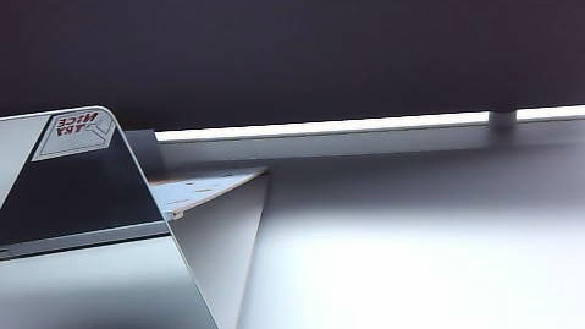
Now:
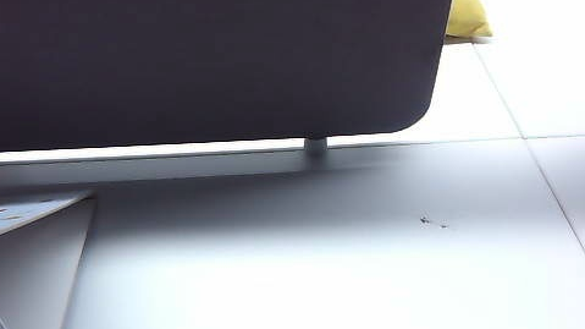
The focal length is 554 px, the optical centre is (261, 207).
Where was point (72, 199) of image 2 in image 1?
[253, 174]
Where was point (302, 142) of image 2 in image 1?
[486, 116]
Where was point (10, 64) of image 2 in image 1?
[199, 45]
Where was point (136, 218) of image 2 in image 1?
[309, 194]
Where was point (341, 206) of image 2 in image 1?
[535, 185]
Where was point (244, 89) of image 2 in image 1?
[428, 60]
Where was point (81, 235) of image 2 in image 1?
[257, 209]
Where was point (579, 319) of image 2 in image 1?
out of view
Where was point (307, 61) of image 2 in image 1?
[502, 25]
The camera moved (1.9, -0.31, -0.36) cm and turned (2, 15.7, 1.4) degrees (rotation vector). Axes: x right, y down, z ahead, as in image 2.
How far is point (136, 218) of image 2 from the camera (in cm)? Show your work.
Same point in image 1: (309, 194)
Lens distortion: small
Corrected for the turn = (309, 194) rotated by (-2, -15.7, -1.4) degrees = (156, 214)
Parallax in x = 156 − 136 = 20 px
Pixels from centre = 156 − 261 = -105 px
Depth = (focal length × move right − pixels from centre × move ahead) ÷ parallax = (554 × 1.9 − (-105) × (-0.36)) ÷ 20 = (1052.6 − 37.8) ÷ 20 = 1014.8 ÷ 20 = 50.7 cm
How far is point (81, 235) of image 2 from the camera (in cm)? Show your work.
Same point in image 1: (257, 209)
Lens distortion: small
Corrected for the turn = (257, 209) rotated by (-2, -15.7, -1.4) degrees = (101, 231)
Parallax in x = 101 − 81 = 20 px
Pixels from centre = 101 − 261 = -160 px
Depth = (focal length × move right − pixels from centre × move ahead) ÷ parallax = (554 × 1.9 − (-160) × (-0.36)) ÷ 20 = (1052.6 − 57.6) ÷ 20 = 995 ÷ 20 = 49.8 cm
